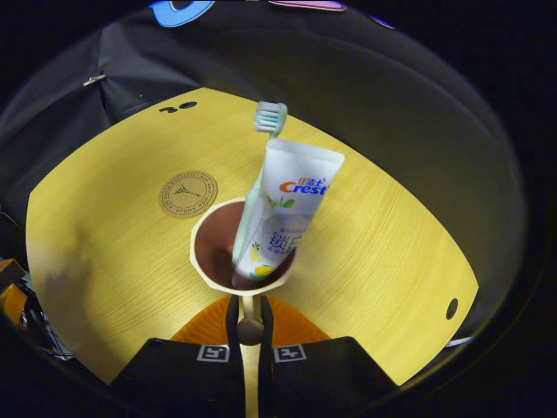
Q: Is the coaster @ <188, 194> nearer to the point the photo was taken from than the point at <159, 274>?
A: No.
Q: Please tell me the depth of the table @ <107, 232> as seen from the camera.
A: The camera is 18.7 centimetres from the table @ <107, 232>.
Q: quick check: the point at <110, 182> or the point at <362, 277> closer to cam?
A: The point at <362, 277> is nearer the lens.
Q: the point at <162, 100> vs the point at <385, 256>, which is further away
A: The point at <162, 100> is more distant.
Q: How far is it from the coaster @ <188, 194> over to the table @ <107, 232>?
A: They're about 14.9 centimetres apart.
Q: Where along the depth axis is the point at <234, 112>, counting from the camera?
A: Around 39.1 centimetres.
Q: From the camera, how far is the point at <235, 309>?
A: It's roughly 10.8 centimetres from the lens.
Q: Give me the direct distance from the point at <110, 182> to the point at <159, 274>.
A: It's about 23.6 centimetres.
